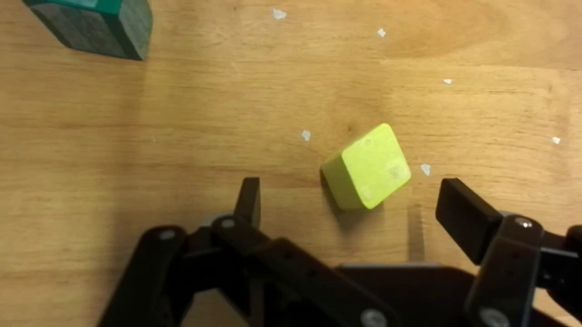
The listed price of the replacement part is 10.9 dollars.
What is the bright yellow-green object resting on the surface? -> It is a small block with a cube-like shape.
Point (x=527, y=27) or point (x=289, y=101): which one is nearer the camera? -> point (x=289, y=101)
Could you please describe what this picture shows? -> The picture shows a black gripper over a wooden surface with a yellow-green block between its open fingers, a dark green object at the upper left, and several small white specks scattered about.
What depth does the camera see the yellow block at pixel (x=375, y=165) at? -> 14.6 cm
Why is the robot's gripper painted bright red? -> The gripper is not red; it is black.
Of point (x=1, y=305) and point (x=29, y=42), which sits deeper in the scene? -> point (x=29, y=42)
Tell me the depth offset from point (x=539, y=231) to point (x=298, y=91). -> 6.4 cm
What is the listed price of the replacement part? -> The listed price of the replacement part is 10.9 dollars.
